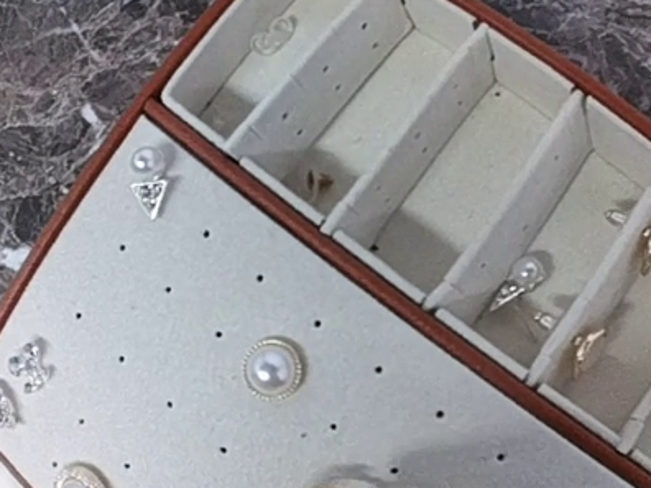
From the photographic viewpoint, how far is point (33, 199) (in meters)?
0.148

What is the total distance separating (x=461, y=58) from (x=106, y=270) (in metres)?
0.087

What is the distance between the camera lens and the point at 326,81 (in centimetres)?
12.0

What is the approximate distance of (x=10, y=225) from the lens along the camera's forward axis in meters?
0.149

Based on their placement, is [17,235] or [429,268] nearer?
[429,268]

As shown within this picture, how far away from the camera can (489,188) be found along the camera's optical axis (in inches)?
4.79

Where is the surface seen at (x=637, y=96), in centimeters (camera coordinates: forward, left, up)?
(12.1, -7.7, 3.7)

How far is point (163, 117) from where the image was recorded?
11.8 centimetres

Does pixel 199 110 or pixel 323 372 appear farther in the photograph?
pixel 199 110

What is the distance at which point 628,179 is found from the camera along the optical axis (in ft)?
0.377

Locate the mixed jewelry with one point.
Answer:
[272,367]

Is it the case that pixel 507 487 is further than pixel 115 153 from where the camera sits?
No

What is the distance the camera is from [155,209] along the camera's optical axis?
0.371ft

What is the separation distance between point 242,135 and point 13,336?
0.239 feet

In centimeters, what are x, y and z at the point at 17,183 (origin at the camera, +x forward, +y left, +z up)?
(15.0, 9.2, 1.7)

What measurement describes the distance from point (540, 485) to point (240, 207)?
80mm

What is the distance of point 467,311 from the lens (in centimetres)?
11.2

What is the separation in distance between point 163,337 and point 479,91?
8.7 cm
